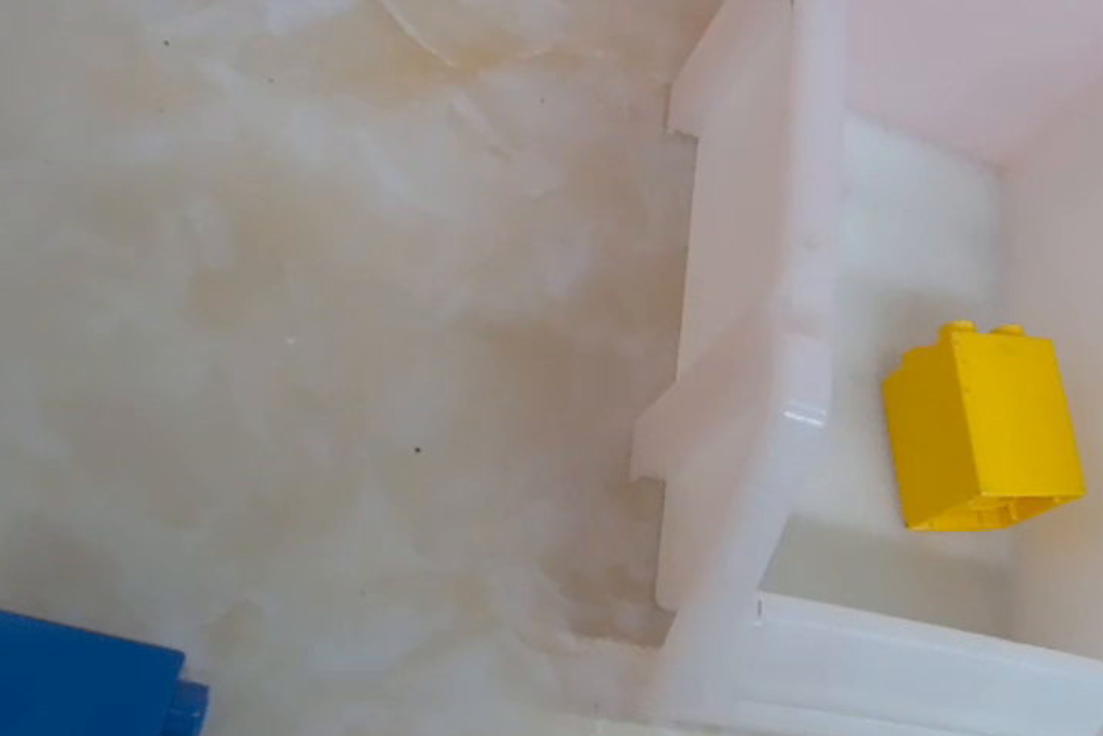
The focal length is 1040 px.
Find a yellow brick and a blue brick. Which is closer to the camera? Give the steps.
Yellow brick: at (972, 395), depth ≈ 24.7 cm
Blue brick: at (22, 719), depth ≈ 15.3 cm
Compare the depths: 15.3 < 24.7
Closer: blue brick
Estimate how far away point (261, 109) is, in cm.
23.1
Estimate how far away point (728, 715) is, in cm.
20.1
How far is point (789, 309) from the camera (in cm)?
17.7
